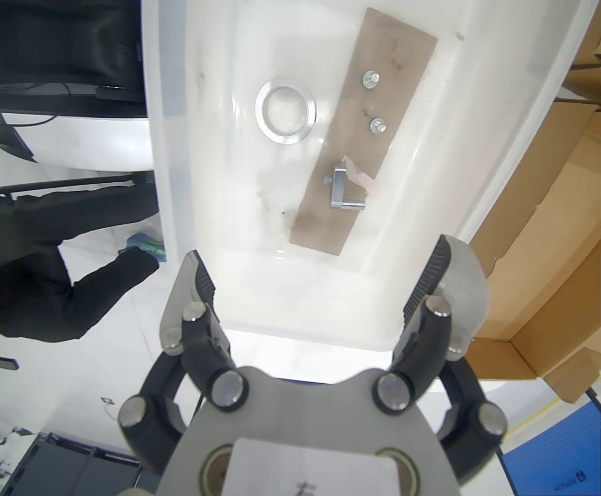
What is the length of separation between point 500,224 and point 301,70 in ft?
0.716

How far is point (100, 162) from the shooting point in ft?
1.803

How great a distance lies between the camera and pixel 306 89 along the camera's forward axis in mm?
174

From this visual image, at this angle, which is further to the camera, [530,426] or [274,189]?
[530,426]

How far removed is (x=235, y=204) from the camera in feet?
0.760

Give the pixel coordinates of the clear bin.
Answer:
(169,141)

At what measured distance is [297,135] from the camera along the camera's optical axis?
19.0 cm

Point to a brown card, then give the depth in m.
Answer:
(323,220), 0.244 m

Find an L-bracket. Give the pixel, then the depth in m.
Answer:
[341,193], 0.208 m

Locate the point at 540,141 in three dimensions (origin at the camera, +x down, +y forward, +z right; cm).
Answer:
(-7.9, 17.5, 18.8)

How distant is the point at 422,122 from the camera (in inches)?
7.73

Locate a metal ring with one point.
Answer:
[285, 108]

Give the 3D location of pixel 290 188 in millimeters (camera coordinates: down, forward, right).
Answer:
(-50, 224, -19)

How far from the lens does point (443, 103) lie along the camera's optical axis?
0.618 feet

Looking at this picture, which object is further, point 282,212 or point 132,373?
point 132,373

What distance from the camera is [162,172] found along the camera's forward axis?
12.0 centimetres

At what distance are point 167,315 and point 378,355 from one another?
383 millimetres

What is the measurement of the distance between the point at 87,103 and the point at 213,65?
594 millimetres

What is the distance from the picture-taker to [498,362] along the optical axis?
1.049 feet

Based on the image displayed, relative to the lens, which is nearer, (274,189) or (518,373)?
(274,189)

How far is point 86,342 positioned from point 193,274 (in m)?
2.266
